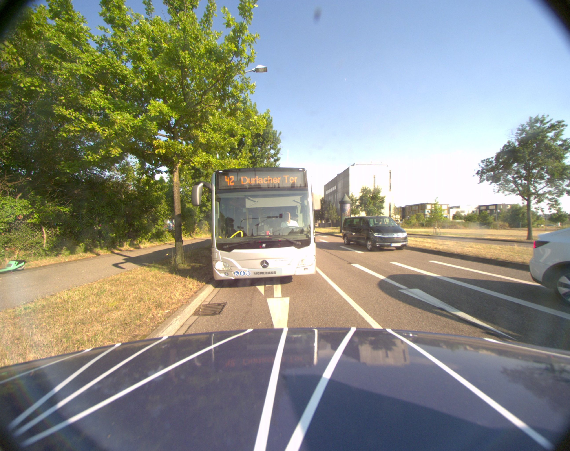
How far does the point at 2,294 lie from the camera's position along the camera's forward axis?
4.42m

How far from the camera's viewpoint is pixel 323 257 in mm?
9849

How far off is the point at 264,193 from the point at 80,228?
920 centimetres

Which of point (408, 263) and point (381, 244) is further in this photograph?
point (381, 244)

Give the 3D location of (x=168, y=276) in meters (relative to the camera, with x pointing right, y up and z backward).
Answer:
(-3.48, -1.45, -5.92)

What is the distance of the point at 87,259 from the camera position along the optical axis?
8.27 meters

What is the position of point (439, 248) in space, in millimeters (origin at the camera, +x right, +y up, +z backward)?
(8393, -1105, -10955)

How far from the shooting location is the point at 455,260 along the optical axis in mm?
8227

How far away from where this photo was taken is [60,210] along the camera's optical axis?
8.24m

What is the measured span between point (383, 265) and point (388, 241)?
2.87m

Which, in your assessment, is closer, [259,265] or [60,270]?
[259,265]

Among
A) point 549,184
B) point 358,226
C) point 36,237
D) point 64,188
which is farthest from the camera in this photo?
point 549,184

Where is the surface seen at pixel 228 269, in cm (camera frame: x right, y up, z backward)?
(-130, -95, -451)

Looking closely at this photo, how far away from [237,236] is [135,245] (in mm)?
8852

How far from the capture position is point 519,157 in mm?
16532

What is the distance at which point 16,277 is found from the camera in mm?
5671

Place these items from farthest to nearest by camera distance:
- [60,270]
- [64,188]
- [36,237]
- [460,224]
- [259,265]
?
[460,224] → [64,188] → [36,237] → [60,270] → [259,265]

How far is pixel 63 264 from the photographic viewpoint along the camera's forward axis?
7313 millimetres

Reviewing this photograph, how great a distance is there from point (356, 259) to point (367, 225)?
5.17 metres

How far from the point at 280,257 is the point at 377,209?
153ft

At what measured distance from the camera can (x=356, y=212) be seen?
5458 centimetres

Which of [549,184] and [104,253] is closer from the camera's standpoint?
[104,253]

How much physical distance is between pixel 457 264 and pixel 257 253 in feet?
25.4
